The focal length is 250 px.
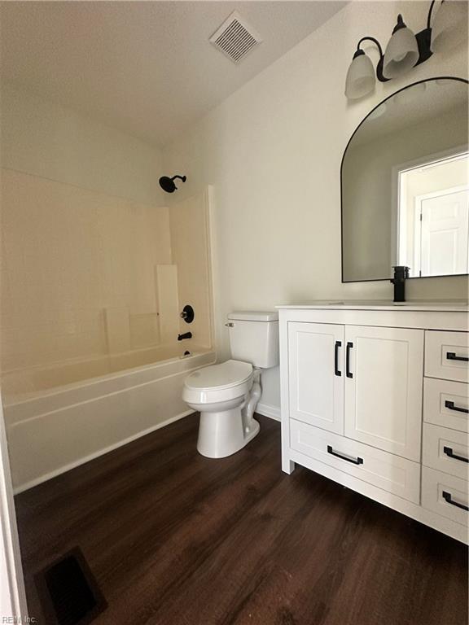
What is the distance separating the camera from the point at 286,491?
1197 mm

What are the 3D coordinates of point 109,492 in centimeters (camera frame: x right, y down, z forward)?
(-62, 89, 124)

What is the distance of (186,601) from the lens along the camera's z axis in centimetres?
79

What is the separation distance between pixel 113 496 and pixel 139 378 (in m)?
0.68

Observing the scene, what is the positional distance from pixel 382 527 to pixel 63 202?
2.77m

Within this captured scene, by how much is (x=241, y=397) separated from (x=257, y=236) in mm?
1124

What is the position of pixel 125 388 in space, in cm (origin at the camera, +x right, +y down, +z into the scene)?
(-72, 50, 165)

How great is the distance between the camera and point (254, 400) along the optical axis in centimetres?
170

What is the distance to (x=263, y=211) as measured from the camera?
178 cm

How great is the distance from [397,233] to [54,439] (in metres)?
2.11

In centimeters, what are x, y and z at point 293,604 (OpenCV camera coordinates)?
(18, 90, 77)

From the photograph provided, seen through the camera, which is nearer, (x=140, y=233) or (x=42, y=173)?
(x=42, y=173)

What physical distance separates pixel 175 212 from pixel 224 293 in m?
1.03

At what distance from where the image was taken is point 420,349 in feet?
2.87

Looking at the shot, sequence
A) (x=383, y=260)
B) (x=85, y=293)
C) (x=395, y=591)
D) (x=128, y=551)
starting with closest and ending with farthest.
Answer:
(x=395, y=591)
(x=128, y=551)
(x=383, y=260)
(x=85, y=293)

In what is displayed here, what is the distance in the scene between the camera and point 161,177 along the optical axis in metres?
2.54

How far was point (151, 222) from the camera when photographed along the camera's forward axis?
8.16 feet

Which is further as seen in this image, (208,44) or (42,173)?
(42,173)

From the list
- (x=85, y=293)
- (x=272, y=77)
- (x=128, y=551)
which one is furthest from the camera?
(x=85, y=293)

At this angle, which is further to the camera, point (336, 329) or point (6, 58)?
point (6, 58)

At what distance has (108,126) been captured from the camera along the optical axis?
214cm

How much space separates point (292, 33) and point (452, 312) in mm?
1760

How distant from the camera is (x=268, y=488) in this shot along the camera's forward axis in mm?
1214
